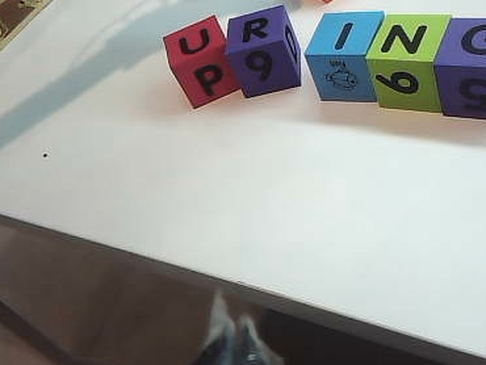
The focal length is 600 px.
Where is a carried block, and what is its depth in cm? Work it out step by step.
Pixel: (482, 68)
Edge pixels: (482, 19), (482, 118)
Apparent size = 118 − 19 = 99 px
Physical size ≈ 6.9 cm
Distance from the camera = focal length × physical size / apparent size = 600 × 6.9 / 99 = 41.8 cm
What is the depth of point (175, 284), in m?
1.322
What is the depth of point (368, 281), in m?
0.359
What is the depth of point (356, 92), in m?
0.464
